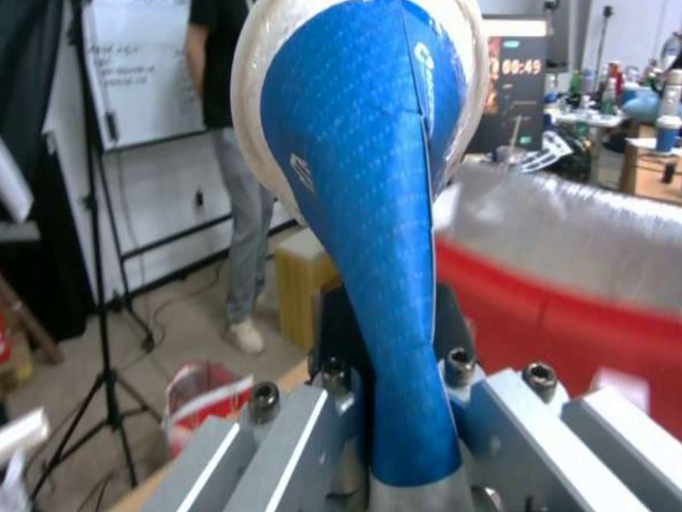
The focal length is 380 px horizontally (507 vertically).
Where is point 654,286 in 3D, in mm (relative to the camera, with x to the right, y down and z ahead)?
(302, 22, 348)

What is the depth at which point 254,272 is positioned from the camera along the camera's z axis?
180.3cm

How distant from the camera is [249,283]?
1.785 m

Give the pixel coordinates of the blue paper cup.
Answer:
(366, 201)

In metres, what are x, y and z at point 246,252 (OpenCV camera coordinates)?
(-0.434, -0.012, 1.737)

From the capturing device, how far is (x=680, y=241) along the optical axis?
13.01 inches

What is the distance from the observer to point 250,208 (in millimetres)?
1682

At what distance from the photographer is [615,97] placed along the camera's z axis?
193.6cm

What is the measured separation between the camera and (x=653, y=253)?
34.6cm

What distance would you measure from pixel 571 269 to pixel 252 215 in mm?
1459

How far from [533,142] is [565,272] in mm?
979

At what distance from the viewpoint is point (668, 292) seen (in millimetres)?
341

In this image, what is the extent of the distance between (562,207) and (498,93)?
935 mm

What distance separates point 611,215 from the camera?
1.200ft
